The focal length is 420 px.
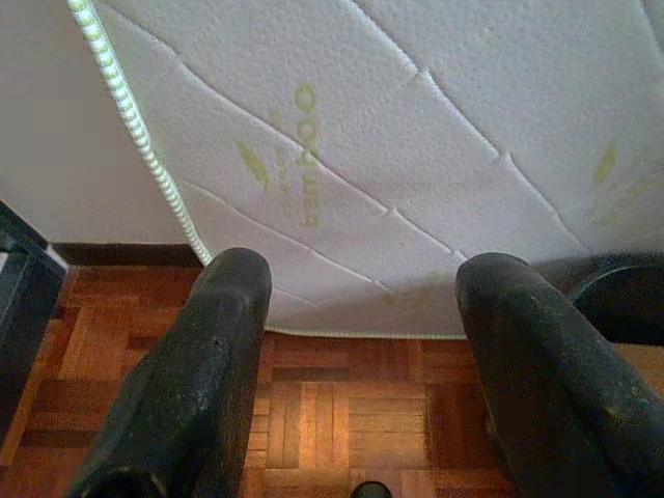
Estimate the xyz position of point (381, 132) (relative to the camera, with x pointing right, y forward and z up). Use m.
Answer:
(0.029, 0.272, 0.075)

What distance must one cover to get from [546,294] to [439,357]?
0.66 meters

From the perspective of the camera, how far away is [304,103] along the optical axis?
251mm

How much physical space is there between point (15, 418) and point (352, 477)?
0.54 metres

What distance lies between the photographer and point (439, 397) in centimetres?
66.6

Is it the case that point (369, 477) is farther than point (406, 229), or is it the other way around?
point (369, 477)

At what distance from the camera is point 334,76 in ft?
0.77

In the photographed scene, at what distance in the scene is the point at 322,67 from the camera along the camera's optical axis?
0.752 feet

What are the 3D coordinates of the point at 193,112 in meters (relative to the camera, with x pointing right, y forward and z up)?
(-0.088, 0.257, 0.083)

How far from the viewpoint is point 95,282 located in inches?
30.43

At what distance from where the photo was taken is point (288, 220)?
368 millimetres

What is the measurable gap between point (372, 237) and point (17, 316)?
626 mm

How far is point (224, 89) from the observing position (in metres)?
0.24

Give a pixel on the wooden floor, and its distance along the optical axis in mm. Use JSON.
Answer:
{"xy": [342, 415], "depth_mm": 659}

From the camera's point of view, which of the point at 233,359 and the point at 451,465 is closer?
the point at 233,359

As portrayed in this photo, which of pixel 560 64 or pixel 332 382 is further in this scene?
pixel 332 382

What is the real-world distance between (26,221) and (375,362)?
0.59 m

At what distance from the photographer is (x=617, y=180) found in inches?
12.56
